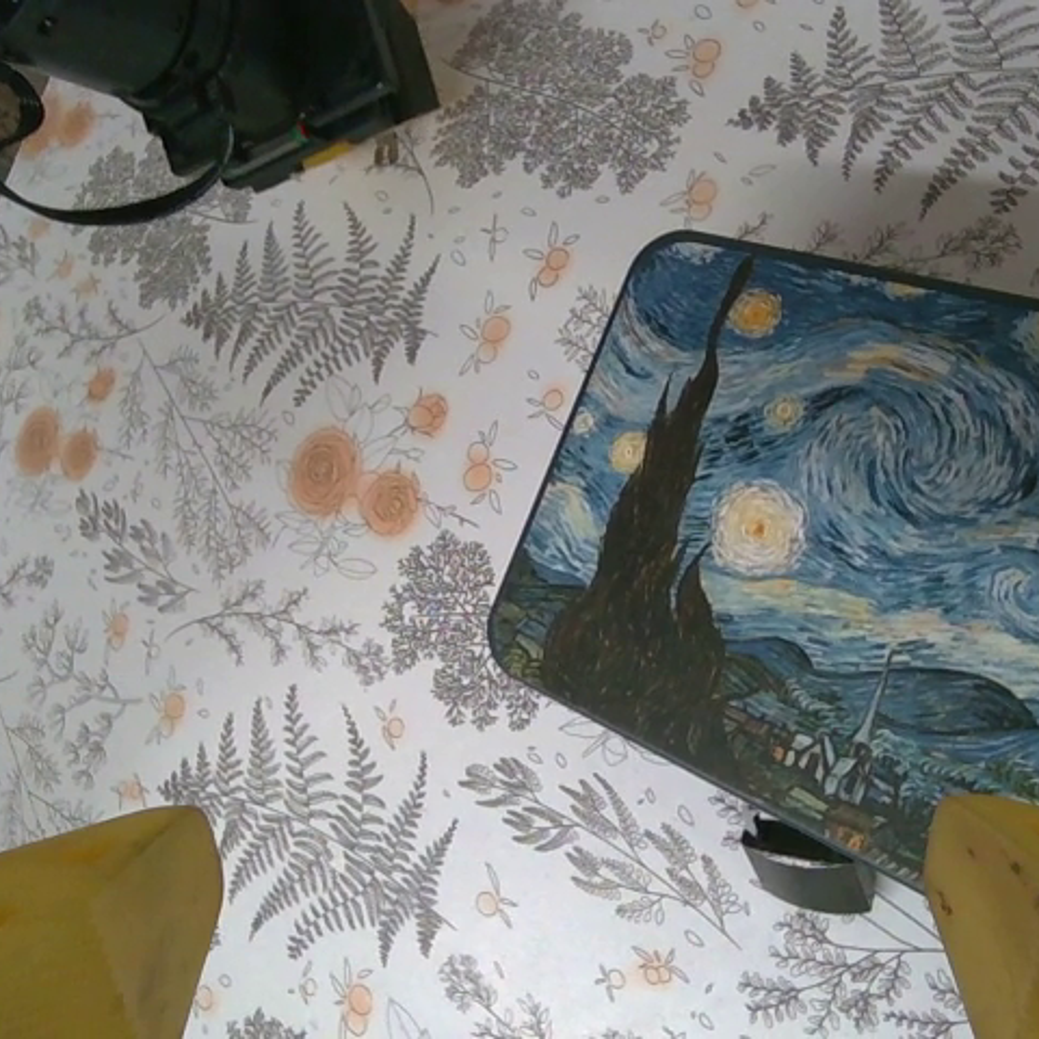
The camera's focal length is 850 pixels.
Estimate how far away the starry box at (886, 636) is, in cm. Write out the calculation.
Real span ≈ 12.9 cm
Opposite edges: (843, 857), (956, 288)
Apparent span = √((956 − 843)² + (857 − 288)²) = 580 px
Distance = focal length × real span ÷ apparent span = 850 × 12.9 ÷ 580 = 18.9 cm
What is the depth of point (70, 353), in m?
0.472
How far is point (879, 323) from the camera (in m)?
0.198
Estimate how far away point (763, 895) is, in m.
0.257
